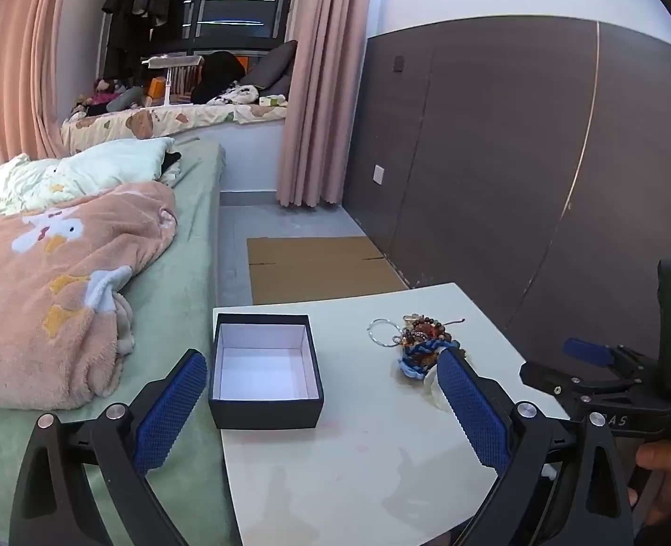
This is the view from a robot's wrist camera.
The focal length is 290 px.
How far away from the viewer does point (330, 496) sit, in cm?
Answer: 22.0 cm.
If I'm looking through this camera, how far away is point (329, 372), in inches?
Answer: 13.9 in.
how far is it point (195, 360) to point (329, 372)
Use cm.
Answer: 27.4 cm.
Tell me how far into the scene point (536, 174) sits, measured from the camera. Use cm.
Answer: 65.3 cm.
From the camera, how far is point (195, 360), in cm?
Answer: 9.8 cm.
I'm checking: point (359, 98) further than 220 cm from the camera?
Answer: No.
